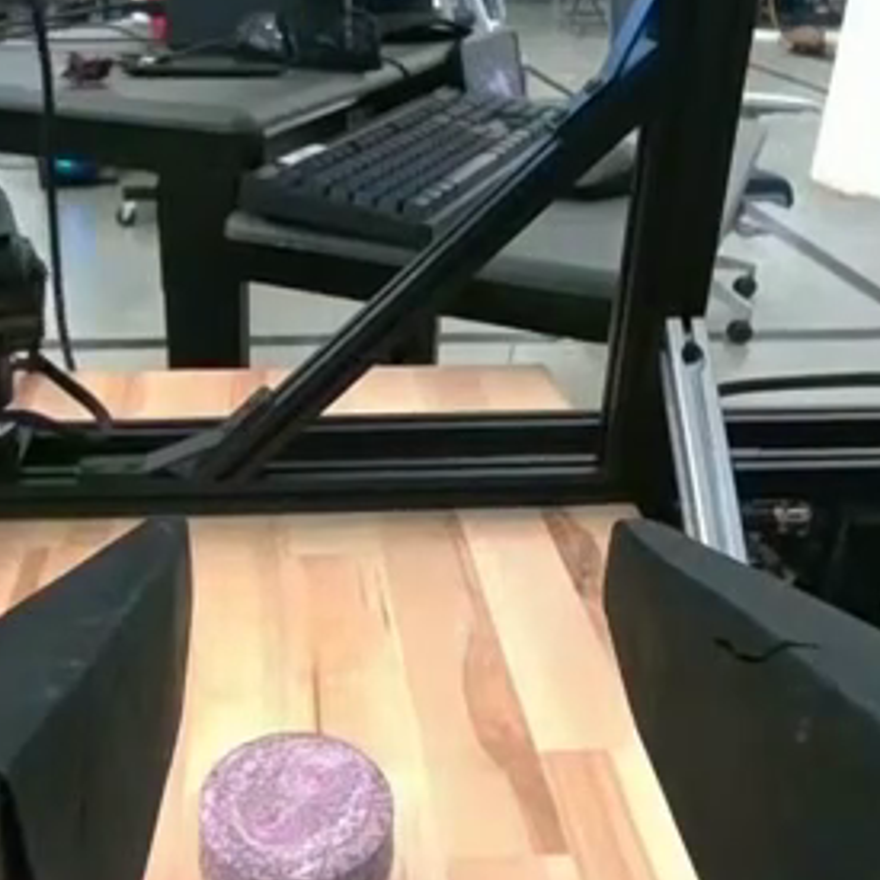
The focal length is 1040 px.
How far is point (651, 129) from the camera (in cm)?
46.6
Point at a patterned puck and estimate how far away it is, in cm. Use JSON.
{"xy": [299, 827], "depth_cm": 31.3}
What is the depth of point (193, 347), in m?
0.875
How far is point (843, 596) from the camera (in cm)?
56.9
